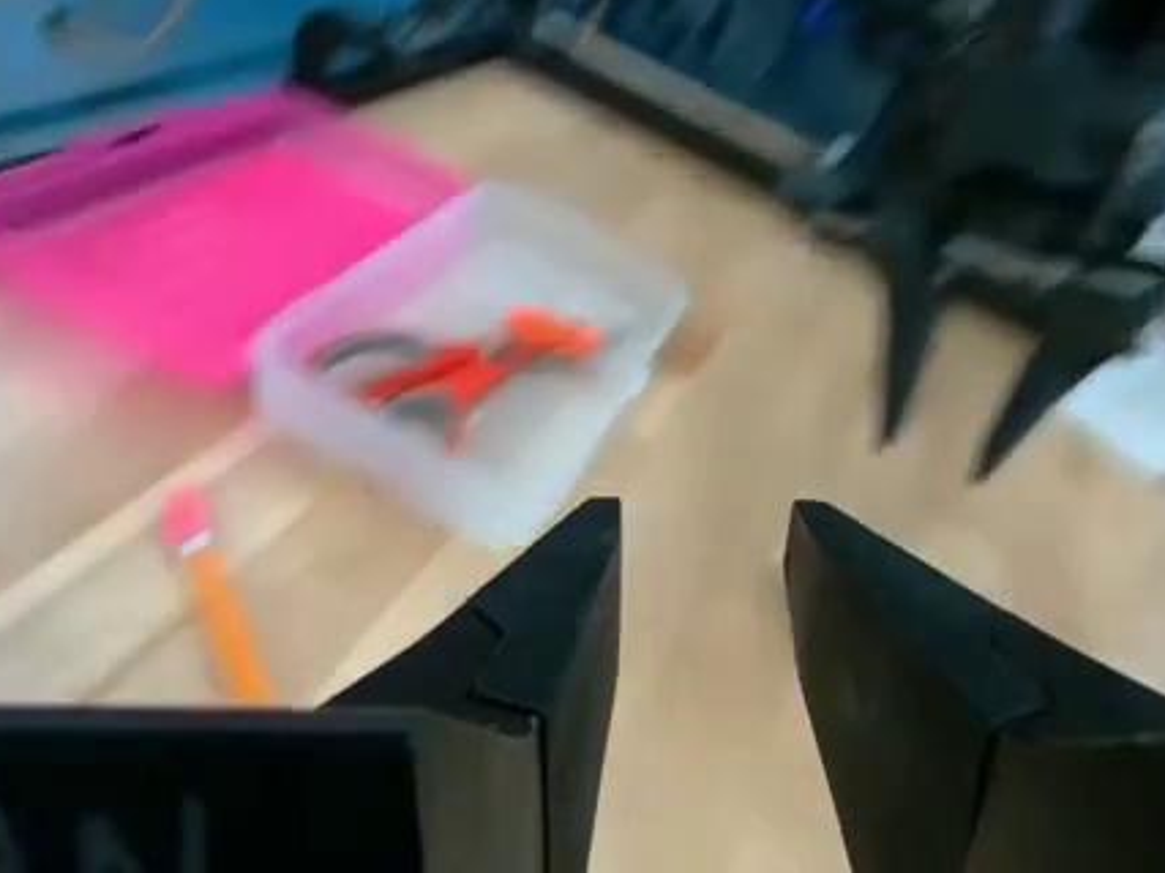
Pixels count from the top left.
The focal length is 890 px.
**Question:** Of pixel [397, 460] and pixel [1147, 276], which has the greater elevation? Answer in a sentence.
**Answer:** Pixel [1147, 276] is higher.

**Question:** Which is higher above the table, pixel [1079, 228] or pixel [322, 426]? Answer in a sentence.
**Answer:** Pixel [1079, 228] is higher.

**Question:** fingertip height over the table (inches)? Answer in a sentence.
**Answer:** The drop is 7.9 inches.

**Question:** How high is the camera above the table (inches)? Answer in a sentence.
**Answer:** The camera is at 10.8 inches.

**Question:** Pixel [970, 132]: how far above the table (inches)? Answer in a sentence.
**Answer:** Its height is 8.3 inches.

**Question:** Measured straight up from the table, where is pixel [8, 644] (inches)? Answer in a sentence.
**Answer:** It's 0.0 inches up.

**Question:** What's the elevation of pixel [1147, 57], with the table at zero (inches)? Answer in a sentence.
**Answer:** Its height is 9.8 inches.

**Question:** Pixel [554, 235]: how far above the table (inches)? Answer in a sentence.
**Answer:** It's 1.4 inches up.

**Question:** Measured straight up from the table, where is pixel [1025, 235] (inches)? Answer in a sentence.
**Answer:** It's 7.3 inches up.

